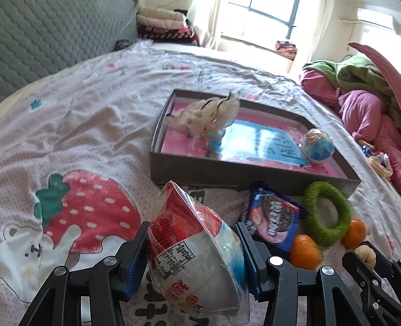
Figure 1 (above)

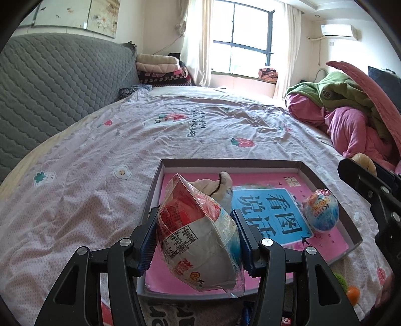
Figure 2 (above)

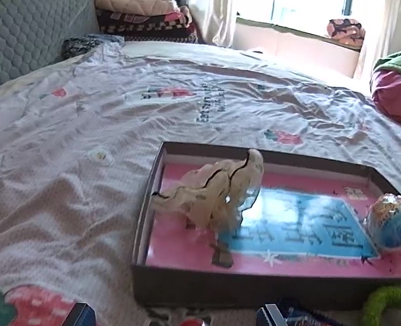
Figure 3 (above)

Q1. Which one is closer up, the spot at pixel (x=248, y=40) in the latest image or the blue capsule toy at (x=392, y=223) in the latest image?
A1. The blue capsule toy at (x=392, y=223) in the latest image.

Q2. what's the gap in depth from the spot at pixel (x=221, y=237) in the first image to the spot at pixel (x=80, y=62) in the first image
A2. 52.3cm.

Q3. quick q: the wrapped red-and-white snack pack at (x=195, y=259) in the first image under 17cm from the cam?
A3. Yes.

